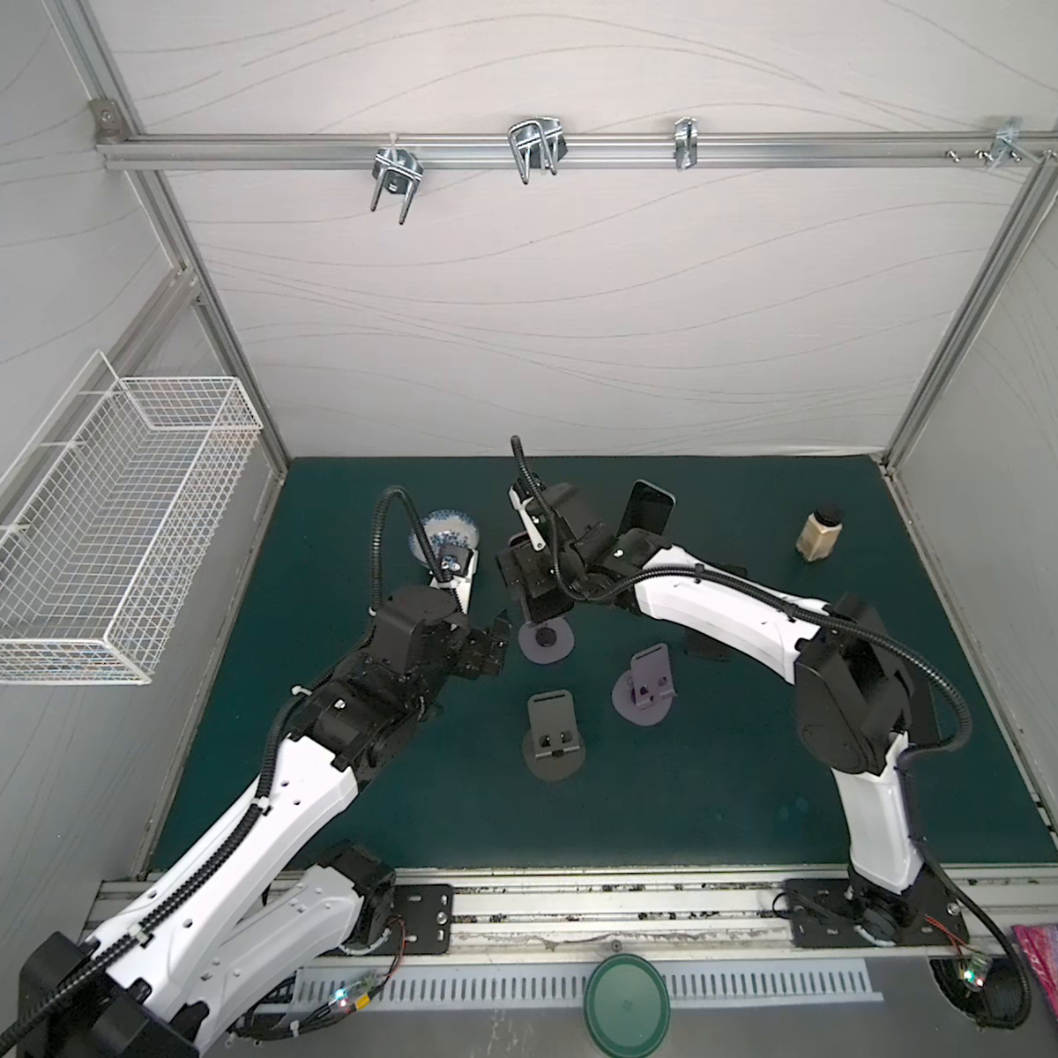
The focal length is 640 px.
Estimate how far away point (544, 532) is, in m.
0.697
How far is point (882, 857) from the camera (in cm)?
61.3
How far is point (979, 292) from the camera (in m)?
0.990
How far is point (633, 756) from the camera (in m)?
0.885
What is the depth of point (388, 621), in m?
0.558
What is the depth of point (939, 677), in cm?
46.5
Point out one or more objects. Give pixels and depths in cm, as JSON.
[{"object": "aluminium overhead rail", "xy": [577, 149], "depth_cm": 80.2}, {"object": "white wire basket", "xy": [79, 564], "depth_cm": 69.4}, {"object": "metal hook ring", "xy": [684, 152], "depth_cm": 79.8}]
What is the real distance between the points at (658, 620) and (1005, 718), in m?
0.672
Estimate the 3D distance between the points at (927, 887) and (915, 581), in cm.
56.4
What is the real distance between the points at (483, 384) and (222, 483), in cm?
50.4
